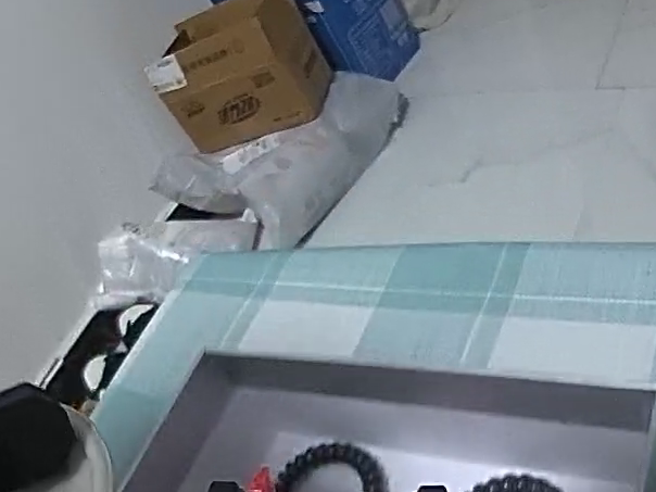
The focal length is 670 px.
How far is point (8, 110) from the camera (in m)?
1.00
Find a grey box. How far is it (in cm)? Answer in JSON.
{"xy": [243, 413], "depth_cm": 28.8}
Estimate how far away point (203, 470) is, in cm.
27.1
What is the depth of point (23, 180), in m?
1.05
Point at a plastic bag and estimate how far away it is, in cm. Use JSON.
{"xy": [298, 173], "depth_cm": 110.3}
